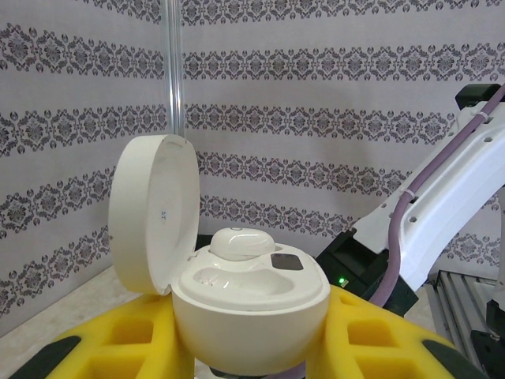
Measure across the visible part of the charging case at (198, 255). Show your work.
Real size: about 5.8 cm
Edges: (114, 176), (305, 356)
Size in pixels = sqrt((305 - 114)^2 + (356 - 176)^2) = 262 px
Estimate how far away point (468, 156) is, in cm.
26.1
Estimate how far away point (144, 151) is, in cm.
6.8
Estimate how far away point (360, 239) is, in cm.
27.9
